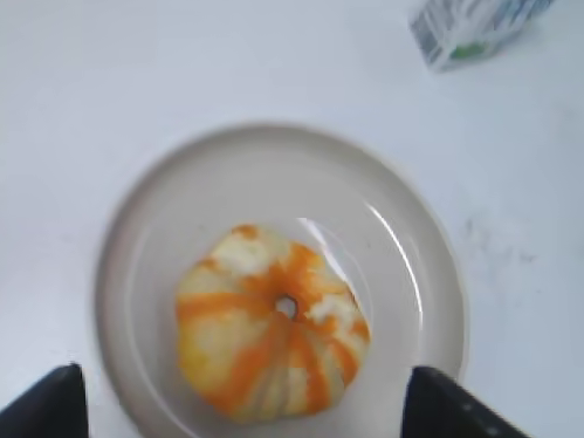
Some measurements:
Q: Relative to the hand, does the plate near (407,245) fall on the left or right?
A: right
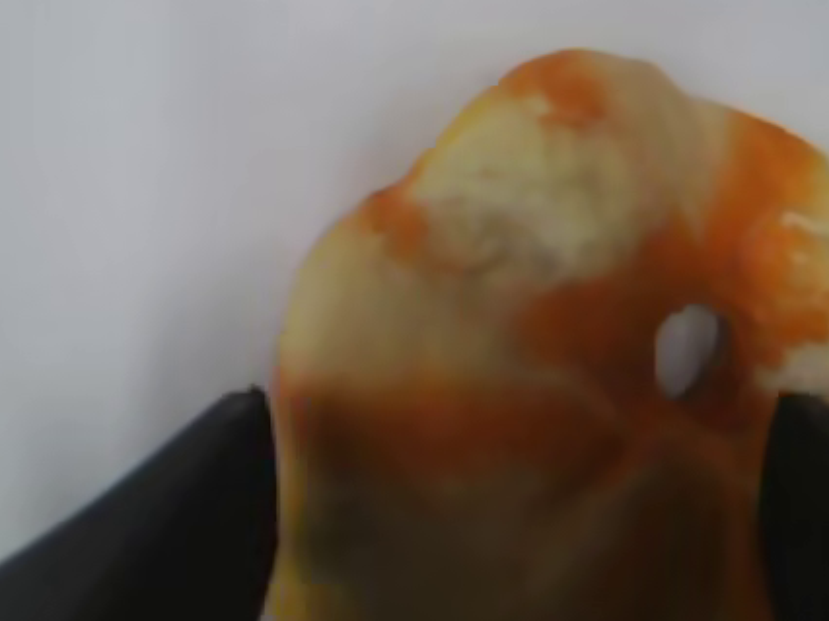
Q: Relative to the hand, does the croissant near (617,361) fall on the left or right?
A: right
